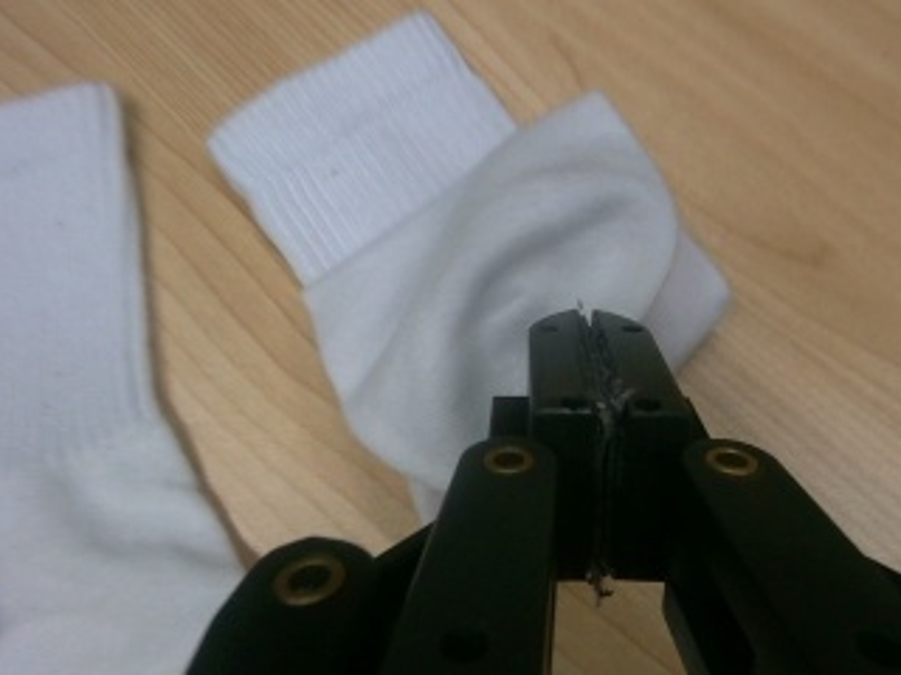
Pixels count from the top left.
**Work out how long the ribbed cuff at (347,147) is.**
6.6 cm

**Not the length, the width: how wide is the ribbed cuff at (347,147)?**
4.6 cm

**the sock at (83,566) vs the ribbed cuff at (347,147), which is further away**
The ribbed cuff

